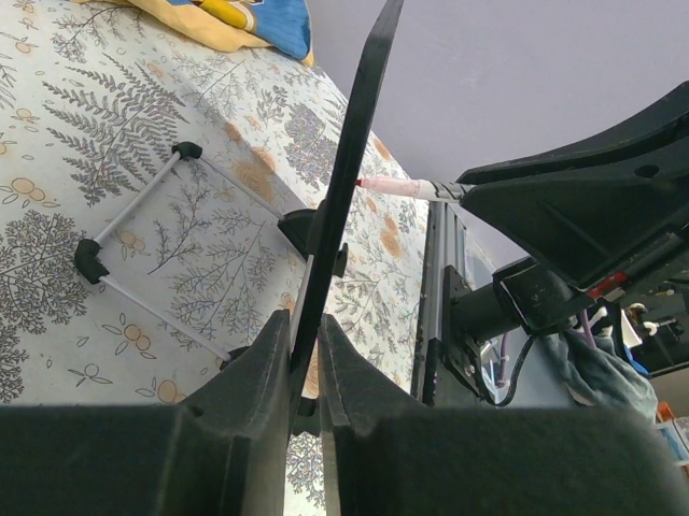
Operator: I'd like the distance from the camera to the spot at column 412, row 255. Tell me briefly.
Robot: That's 610 millimeters.
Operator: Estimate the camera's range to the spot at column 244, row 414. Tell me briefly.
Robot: It's roughly 70 millimeters from the lens.
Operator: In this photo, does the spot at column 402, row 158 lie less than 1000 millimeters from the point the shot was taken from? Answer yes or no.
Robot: yes
